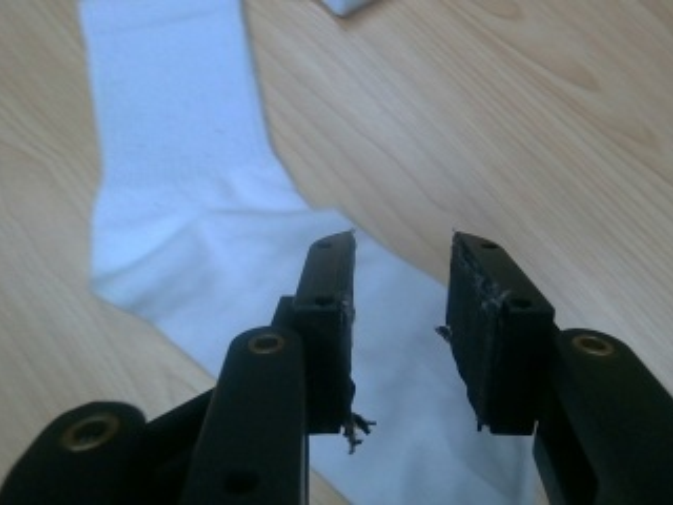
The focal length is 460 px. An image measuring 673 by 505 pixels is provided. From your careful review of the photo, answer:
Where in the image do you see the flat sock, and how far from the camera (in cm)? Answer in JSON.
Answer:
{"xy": [173, 190], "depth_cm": 19.7}

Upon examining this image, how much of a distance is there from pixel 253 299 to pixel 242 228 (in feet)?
0.100

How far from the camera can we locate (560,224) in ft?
0.633

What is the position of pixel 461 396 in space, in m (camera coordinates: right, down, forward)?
(0.049, 0.057, 0.177)

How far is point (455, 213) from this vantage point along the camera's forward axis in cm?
19.4

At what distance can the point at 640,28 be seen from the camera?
0.700 ft

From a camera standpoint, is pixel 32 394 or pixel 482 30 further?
pixel 482 30

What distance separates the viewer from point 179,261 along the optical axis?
7.52 inches

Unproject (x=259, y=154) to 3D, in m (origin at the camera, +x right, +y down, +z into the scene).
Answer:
(-0.033, -0.043, 0.200)

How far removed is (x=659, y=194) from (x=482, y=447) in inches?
5.31

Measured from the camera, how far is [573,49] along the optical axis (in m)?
0.211

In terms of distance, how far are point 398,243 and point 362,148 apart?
4.5cm

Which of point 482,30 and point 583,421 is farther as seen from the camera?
point 482,30

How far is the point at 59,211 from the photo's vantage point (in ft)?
0.646

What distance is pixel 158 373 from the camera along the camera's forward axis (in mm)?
182

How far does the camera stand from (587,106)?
0.205 meters

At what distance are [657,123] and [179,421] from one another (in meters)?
0.234
